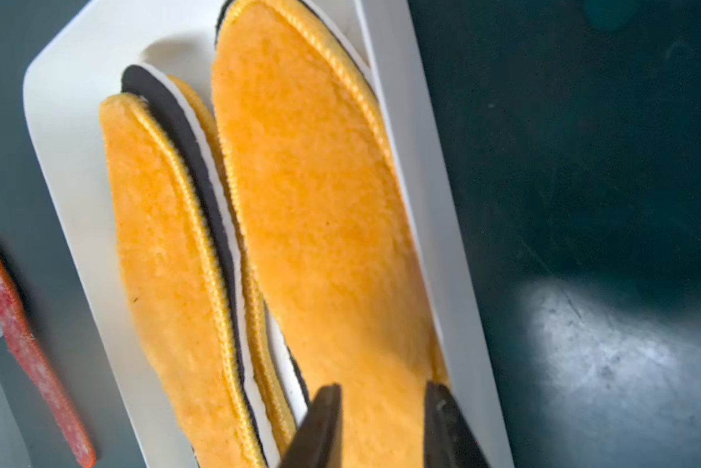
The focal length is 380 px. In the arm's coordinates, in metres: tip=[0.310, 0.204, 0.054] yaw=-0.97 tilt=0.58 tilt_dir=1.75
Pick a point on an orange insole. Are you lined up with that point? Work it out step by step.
Orange insole: pixel (318, 187)
Where the gripper would land: (403, 397)
Gap right in the image ≈ -0.028 m
Gap up in the image ≈ 0.049 m
Image right, in the arm's axes = (cos(yaw), sin(yaw)) = (cos(-0.97), sin(-0.97)) = (0.565, -0.825)
Image up, in the arm's axes = (-sin(yaw), cos(yaw)) = (0.825, 0.565)
Move = gap right × image right + gap up × image up = -0.028 × (0.565, -0.825) + 0.049 × (0.825, 0.565) = (0.025, 0.051) m
Goal = tip + move = (0.310, 0.204) + (0.025, 0.051) = (0.335, 0.255) m
Length of the move = √(0.025² + 0.051²) = 0.057 m
Lined up (within 0.02 m)? 0.057 ≥ 0.02, so no
